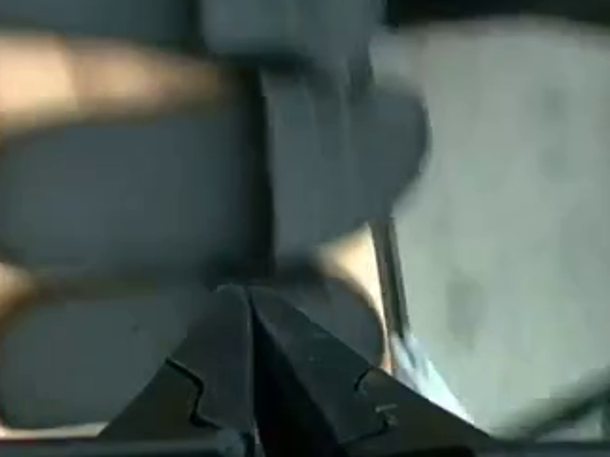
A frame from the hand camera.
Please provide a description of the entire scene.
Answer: The photograph is a blurred close view in which dark grey, rounded objects occupy the left and centre, with warm beige areas visible between them. A pale grey-green surface fills much of the right side. The dark jaws of a gripper extend into the view from the bottom.
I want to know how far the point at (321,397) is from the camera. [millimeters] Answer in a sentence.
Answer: I'd say 69 mm.
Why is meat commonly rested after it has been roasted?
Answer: Resting allows the meat to retain more of its juices when it is carved.
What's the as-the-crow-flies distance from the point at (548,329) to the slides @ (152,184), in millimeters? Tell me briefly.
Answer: Best guess: 1614 mm.
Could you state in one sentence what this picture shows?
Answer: The picture shows a gripper in front of several blurry, dark grey objects with rounded ends, beside a pale surface.
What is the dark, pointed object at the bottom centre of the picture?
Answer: The jaws of a gripper
